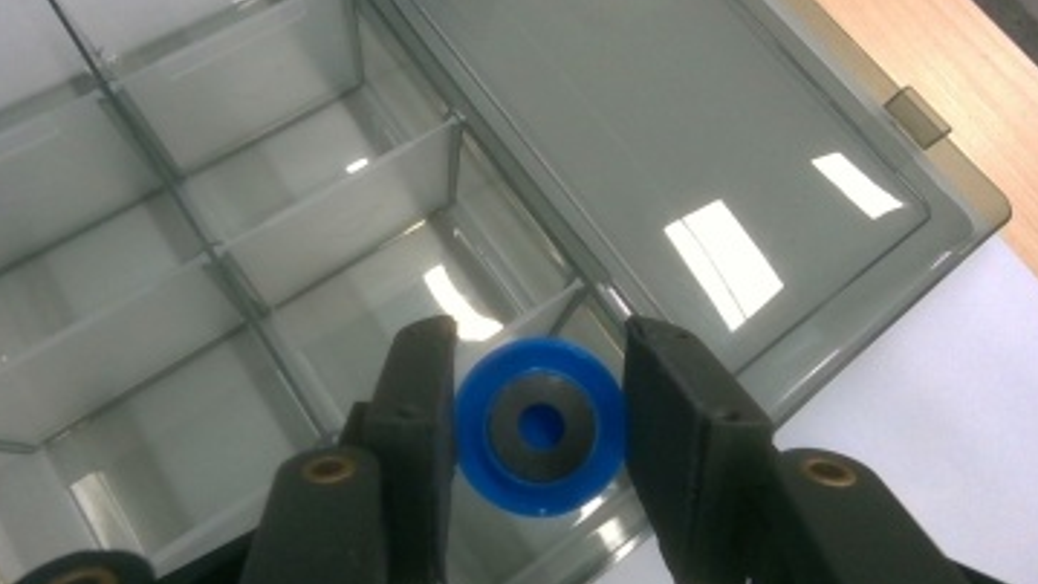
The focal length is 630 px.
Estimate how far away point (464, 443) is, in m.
0.09
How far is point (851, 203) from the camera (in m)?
0.19
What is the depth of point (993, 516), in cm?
17.4
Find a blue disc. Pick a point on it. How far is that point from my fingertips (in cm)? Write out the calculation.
Where the fingertips would meet: pixel (531, 360), depth ≈ 11.2 cm
Blue disc: pixel (547, 359), depth ≈ 8.9 cm
Ahead = object depth - fingertip depth = 8.9 - 11.2 = -2.3 cm
Right of the fingertips ≈ 0.1 cm
Down from the fingertips ≈ -0.1 cm
Total distance = √(ahead² + right² + down²) = √((-2.3)² + 0.1² + (-0.1)²) = 2.3 cm
